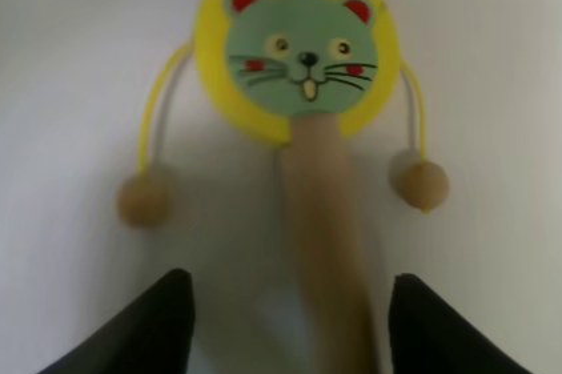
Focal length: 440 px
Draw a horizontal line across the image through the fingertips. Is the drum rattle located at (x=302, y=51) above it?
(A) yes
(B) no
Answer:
(A)
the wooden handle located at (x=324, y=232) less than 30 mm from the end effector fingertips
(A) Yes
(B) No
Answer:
(A)
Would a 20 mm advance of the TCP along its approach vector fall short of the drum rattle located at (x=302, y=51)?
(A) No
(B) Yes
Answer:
(B)
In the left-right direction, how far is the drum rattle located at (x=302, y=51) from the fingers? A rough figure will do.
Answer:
2 mm right
